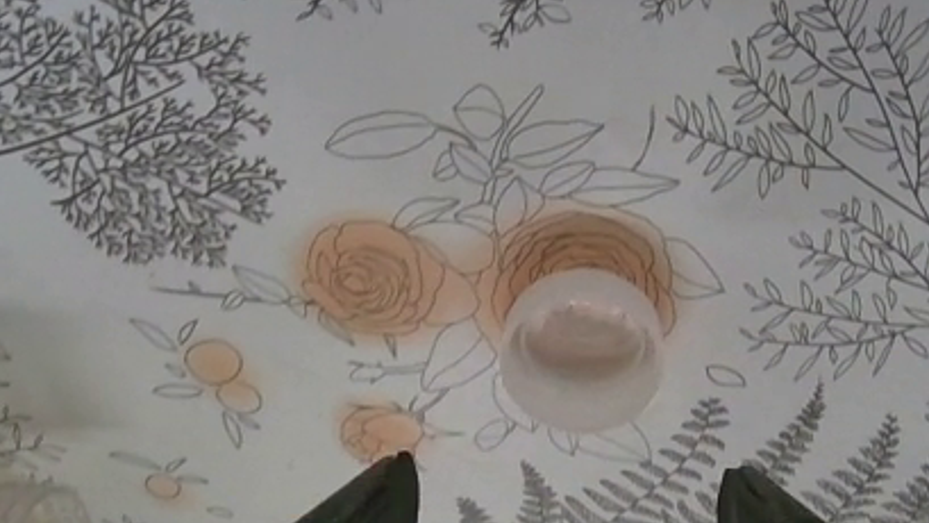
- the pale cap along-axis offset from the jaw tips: 4cm
